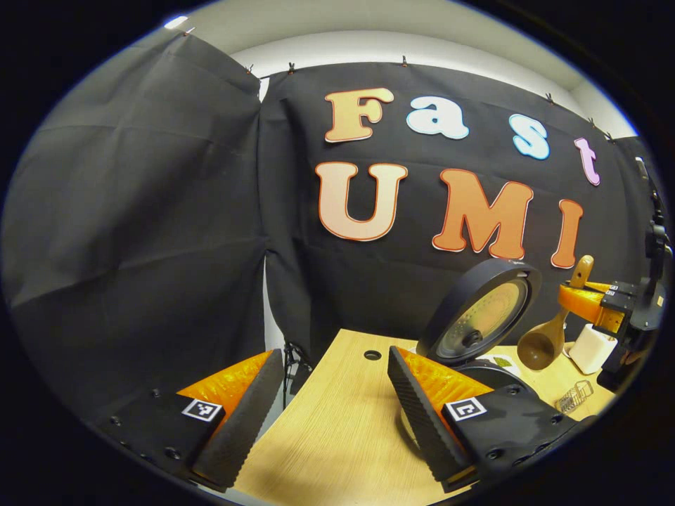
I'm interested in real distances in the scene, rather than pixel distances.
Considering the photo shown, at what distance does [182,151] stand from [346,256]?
71.1 centimetres

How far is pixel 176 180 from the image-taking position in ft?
1.60

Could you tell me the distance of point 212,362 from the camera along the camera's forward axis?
63.5 centimetres

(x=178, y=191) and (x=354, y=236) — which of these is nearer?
(x=178, y=191)

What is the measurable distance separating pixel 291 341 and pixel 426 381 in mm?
1102

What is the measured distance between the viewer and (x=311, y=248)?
92.8 centimetres

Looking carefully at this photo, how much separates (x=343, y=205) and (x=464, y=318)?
62.2cm

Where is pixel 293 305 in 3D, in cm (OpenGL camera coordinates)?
(-21.0, -28.4, -103.4)

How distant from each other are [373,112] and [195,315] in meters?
1.03

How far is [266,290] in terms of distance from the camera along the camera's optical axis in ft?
3.29

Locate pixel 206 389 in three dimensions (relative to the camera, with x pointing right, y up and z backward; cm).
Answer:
(-6.5, -7.7, -7.8)

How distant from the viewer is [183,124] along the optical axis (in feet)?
1.49

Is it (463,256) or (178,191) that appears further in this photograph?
(463,256)

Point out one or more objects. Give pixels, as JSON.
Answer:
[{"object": "rice cooker", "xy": [487, 372]}, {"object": "wire rack", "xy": [574, 396]}, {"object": "wooden spoon", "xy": [543, 340]}, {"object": "white toaster", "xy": [593, 347]}]

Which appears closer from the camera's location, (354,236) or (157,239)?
(157,239)

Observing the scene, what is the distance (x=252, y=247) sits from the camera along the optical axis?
0.87 meters

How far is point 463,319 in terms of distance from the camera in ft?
1.01

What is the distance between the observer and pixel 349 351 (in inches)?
26.59
